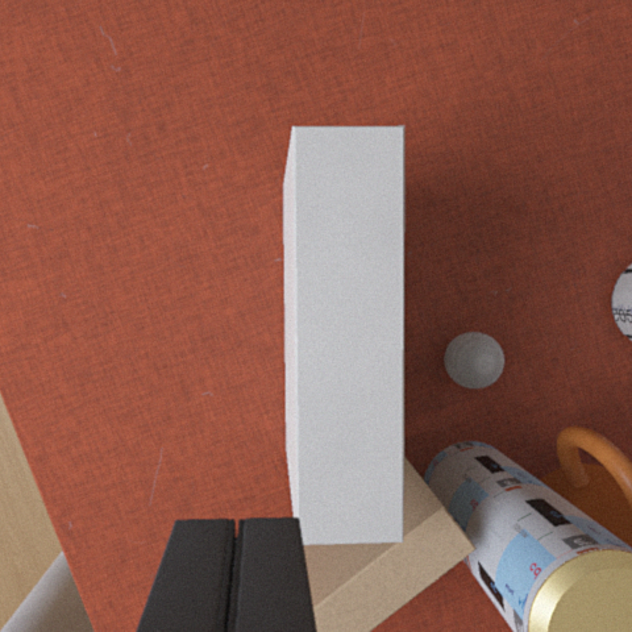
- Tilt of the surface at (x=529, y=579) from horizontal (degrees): 90 degrees
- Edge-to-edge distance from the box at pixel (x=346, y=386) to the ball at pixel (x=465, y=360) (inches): 1.9 in
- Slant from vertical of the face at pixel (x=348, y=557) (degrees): 0 degrees
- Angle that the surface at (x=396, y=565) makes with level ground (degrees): 0 degrees
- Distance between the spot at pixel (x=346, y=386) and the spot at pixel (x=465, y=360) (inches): 4.6 in
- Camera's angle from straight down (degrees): 6 degrees
